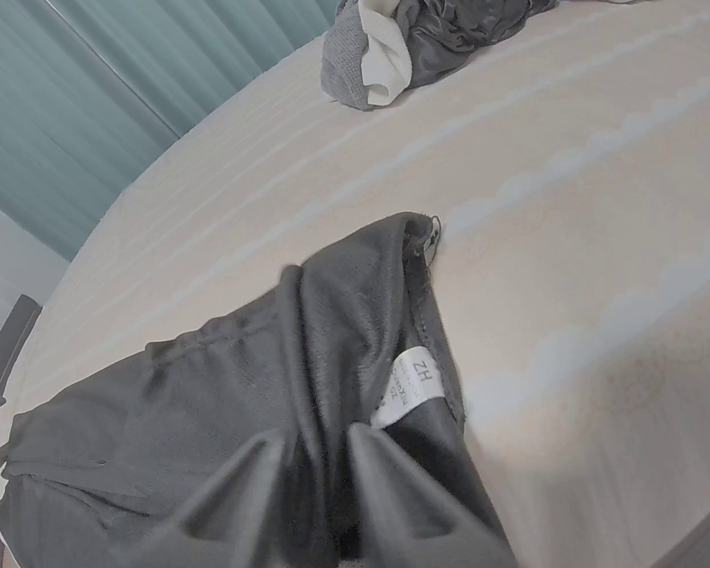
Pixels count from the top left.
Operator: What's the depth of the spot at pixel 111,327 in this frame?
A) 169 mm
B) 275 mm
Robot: B) 275 mm
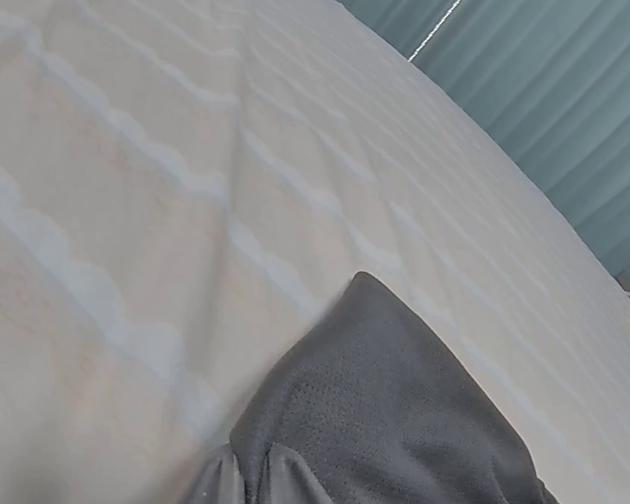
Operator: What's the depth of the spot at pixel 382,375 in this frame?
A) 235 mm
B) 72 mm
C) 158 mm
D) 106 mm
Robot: C) 158 mm
